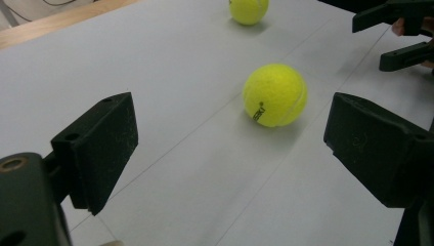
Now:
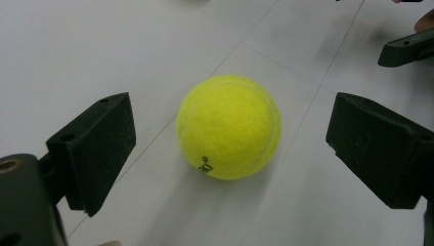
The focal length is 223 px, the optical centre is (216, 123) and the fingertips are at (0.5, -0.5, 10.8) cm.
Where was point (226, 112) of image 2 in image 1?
[276, 77]
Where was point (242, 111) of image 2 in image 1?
[285, 77]
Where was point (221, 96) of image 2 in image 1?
[273, 70]
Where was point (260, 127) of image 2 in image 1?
[294, 87]
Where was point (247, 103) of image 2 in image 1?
[288, 74]
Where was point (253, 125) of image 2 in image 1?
[290, 85]
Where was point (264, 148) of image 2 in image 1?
[296, 99]
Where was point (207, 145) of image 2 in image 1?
[263, 94]
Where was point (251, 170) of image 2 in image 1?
[287, 115]
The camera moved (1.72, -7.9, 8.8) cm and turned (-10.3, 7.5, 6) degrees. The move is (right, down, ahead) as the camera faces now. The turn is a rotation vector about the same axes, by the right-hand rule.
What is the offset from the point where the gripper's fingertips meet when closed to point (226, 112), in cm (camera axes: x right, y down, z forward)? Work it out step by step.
Match in image 1: (276, 77)
Lens distortion: small
Without the rotation = (276, 77) rotated by (10.3, -7.5, -6) degrees = (241, 30)
Disparity in y = 30 - 112 = -82 px
Pixels from centre = 30 - 123 = -93 px
Depth = (focal length * move down - pixels from centre * move ahead) / disparity = (223 * (-7.9) - (-93) * 8.8) / (-82) = (-1761.7 - (-818.4)) / (-82) = -943.3 / (-82) = 11.5 cm
Right of the camera = (x - centre x) * depth / focal length = (226 - 216) * 11.5 / 223 = 0.5 cm
Down from the camera = (y - centre y) * depth / focal length = (112 - 123) * 11.5 / 223 = -0.6 cm
From the fingertips = (right, down, depth) - fingertips = (0.5, -0.6, 11.5) - (0.5, -0.5, 10.8) = (0.0, -0.1, 0.7) cm
If I closed now, would that point be between the fingertips? maybe
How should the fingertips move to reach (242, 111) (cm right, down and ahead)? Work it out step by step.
Match in image 1: (285, 77)
Lens distortion: small
Without the rotation = (285, 77) rotated by (10.3, -7.5, -6) degrees = (250, 29)
Disparity in y = 29 - 111 = -82 px
Pixels from centre = 29 - 123 = -94 px
Depth = (focal length * move down - pixels from centre * move ahead) / disparity = (223 * (-7.9) - (-94) * 8.8) / (-82) = (-1761.7 - (-827.2)) / (-82) = -934.5 / (-82) = 11.4 cm
Right of the camera = (x - centre x) * depth / focal length = (242 - 216) * 11.4 / 223 = 1.3 cm
Down from the camera = (y - centre y) * depth / focal length = (111 - 123) * 11.4 / 223 = -0.6 cm
From the fingertips = (right, down, depth) - fingertips = (1.3, -0.6, 11.4) - (0.5, -0.5, 10.8) = (0.8, -0.1, 0.6) cm
If I closed now, would that point be between the fingertips? maybe
